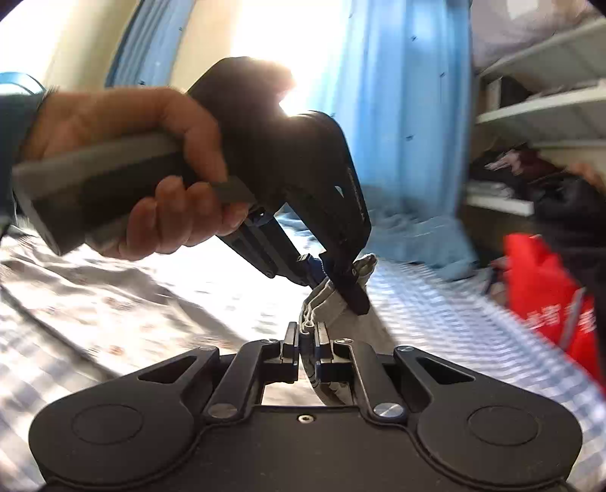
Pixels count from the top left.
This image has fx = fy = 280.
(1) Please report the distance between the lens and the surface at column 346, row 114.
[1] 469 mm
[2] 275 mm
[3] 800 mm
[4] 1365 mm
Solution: [4]
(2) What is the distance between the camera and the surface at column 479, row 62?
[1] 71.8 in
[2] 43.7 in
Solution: [2]
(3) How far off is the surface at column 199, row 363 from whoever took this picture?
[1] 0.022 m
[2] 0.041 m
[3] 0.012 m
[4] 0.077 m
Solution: [4]
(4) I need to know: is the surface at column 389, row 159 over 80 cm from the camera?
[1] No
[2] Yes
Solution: [2]
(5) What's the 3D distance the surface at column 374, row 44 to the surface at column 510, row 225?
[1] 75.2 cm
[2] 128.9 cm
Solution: [2]
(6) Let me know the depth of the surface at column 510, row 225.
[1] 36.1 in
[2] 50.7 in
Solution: [2]
